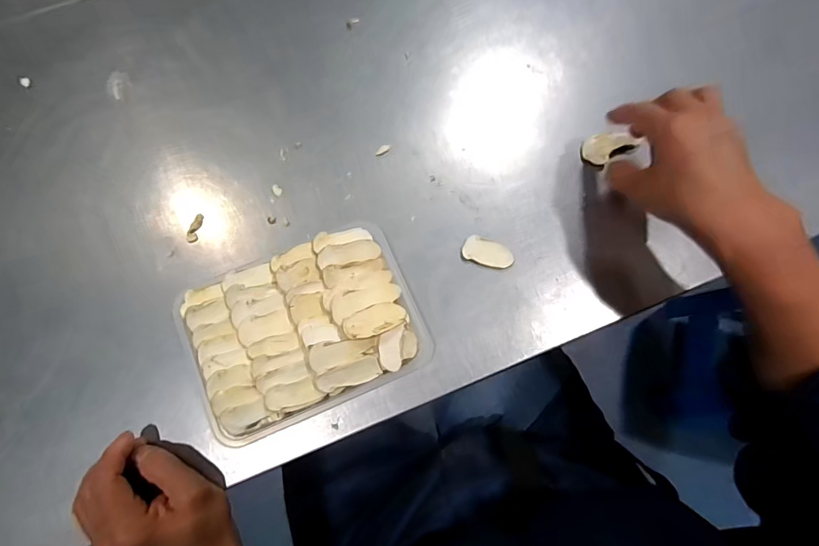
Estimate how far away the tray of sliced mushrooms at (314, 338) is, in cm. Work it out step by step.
Edge pixels: (197, 371), (404, 280)
Real size ≈ 18.6 cm
Size in the image = √((404 − 197)² + (371 − 280)²) = 226 px
Focal length ≈ 420 px
Distance from the camera = focal length × real size / size in the image = 420 × 18.6 / 226 = 34.6 cm
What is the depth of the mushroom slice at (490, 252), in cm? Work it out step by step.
Edge pixels: (462, 245), (513, 263)
Real size ≈ 4.8 cm
Size in the image = √((513 − 462)² + (263 − 245)²) = 54 px
Distance from the camera = focal length × real size / size in the image = 420 × 4.8 / 54 = 37.3 cm
